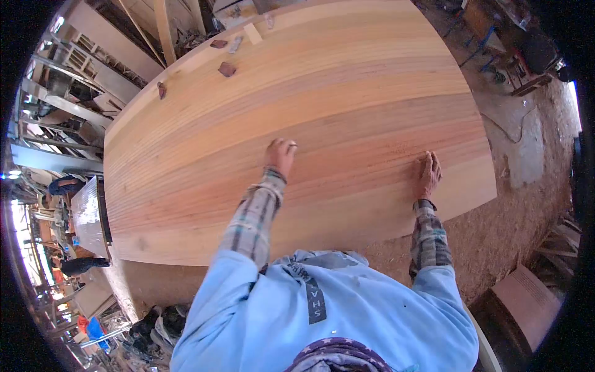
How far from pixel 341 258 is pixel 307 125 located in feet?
1.319

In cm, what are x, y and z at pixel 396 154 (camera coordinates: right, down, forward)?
(31.7, -8.2, 53.5)

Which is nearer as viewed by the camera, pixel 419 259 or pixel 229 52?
pixel 419 259

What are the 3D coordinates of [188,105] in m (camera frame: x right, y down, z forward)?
(-0.481, -0.339, 0.712)

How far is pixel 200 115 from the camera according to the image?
2.276 ft

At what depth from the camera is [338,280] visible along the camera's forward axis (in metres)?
0.282

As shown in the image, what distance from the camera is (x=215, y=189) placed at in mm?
688

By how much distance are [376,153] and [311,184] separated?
22.4 centimetres

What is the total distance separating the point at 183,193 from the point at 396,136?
0.849 metres

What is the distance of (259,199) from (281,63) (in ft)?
1.710

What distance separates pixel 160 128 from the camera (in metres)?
0.748

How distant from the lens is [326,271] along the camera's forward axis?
30.9 cm

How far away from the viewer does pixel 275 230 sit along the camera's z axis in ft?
2.091

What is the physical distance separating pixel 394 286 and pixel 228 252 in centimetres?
29.5

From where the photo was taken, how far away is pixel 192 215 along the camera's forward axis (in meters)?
0.715

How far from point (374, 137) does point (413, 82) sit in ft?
0.897

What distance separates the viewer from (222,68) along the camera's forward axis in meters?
0.671

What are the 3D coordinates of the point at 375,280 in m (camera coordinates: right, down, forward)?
(0.137, 0.171, 0.275)

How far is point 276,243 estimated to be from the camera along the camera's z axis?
0.644m
